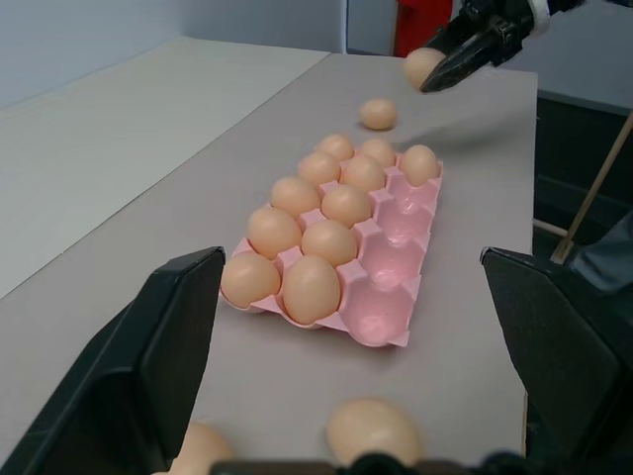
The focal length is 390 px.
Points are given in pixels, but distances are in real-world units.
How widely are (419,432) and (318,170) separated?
0.224 metres

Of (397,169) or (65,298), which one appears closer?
(65,298)

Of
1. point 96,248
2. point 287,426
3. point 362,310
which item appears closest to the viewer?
point 287,426

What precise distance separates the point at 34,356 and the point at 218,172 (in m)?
0.242

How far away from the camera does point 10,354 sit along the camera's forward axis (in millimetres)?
256

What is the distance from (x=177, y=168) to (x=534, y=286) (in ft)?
1.375

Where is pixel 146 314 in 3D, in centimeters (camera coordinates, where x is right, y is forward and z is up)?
(-3.0, 6.7, -1.3)

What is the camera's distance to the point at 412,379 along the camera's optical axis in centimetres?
23.3

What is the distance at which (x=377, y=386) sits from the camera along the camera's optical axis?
230mm

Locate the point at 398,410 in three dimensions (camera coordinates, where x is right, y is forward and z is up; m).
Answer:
(0.040, 0.192, -0.085)

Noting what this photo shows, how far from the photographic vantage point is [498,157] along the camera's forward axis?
42.6 cm

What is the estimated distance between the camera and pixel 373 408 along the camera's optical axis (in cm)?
19.0

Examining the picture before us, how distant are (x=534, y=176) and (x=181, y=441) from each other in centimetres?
42.1

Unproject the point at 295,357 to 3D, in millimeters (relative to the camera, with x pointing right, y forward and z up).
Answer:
(-14, 250, -76)

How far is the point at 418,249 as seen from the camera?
0.279m

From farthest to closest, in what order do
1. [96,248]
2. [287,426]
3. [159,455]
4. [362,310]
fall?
[96,248] > [362,310] > [287,426] > [159,455]

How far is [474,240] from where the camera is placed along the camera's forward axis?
0.330m

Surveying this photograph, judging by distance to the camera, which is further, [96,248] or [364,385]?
[96,248]

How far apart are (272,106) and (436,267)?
0.372 meters

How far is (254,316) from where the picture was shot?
278 mm

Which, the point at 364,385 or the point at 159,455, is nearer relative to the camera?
the point at 159,455

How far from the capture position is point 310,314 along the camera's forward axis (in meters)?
0.242

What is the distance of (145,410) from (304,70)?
0.701 metres
